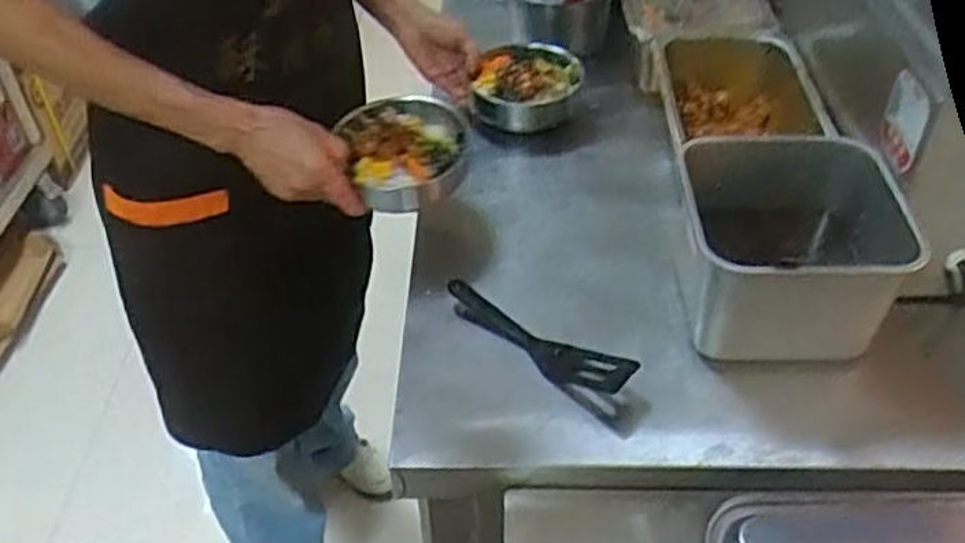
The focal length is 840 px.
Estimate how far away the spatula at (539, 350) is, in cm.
75.4
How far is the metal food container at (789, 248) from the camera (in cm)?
76.0
